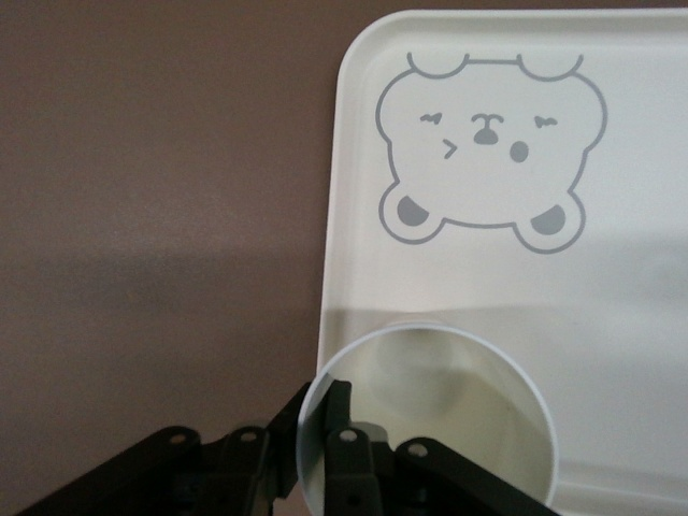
<question>Where in the image can you see the tray? If something is missing from the image, reply "None".</question>
<answer>(x=484, y=280)</answer>
<question>Give the pixel coordinates of the upright white cup. If something is missing from the image, reply "None".</question>
<answer>(x=452, y=409)</answer>
<question>Measure the point at (x=575, y=153) to the point at (x=140, y=491), straight line.</question>
<answer>20.5 cm.</answer>
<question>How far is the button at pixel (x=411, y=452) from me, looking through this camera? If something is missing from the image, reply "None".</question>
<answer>None</answer>
